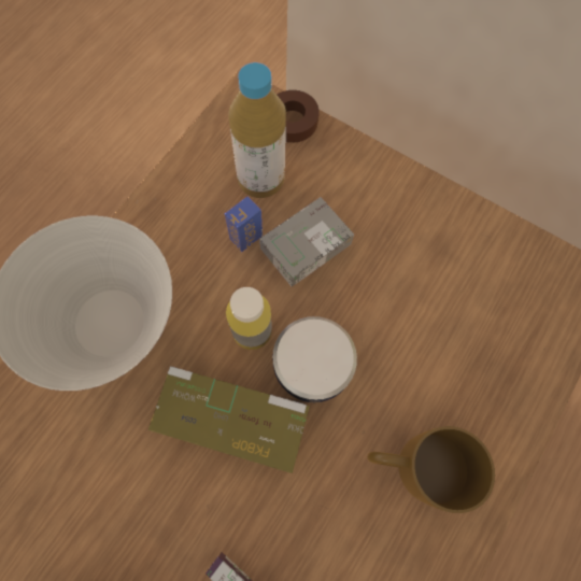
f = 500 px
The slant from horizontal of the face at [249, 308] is 0 degrees.
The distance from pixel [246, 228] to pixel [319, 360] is 6 in.
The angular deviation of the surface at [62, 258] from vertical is 29 degrees.
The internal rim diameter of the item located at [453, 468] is 3 in.
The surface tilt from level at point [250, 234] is 90 degrees.
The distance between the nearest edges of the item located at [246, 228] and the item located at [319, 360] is 4 in.
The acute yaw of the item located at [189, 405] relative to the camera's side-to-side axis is 15 degrees.
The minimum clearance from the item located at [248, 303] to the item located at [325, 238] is 2 in.
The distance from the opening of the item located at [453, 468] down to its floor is 2 in.
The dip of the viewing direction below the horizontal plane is 71 degrees.
